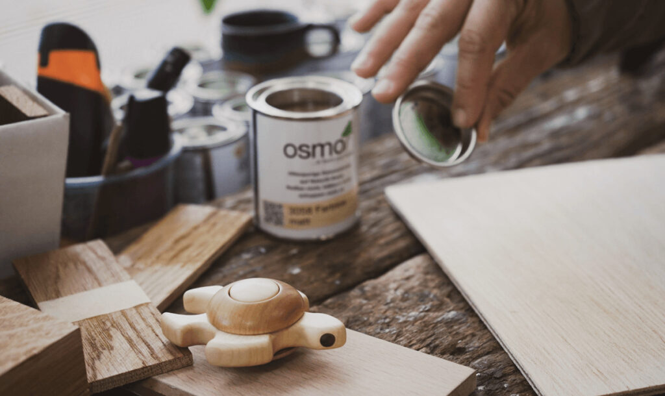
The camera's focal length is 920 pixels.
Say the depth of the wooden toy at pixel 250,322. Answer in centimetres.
47.6 centimetres.
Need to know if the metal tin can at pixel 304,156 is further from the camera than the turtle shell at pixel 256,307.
Yes.
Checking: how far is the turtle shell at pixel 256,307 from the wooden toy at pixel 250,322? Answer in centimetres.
0.9 centimetres.
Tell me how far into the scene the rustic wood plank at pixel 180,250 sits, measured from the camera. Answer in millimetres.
603 millimetres.
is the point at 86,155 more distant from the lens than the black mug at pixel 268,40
No.
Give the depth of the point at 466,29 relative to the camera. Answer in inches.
25.1 inches.
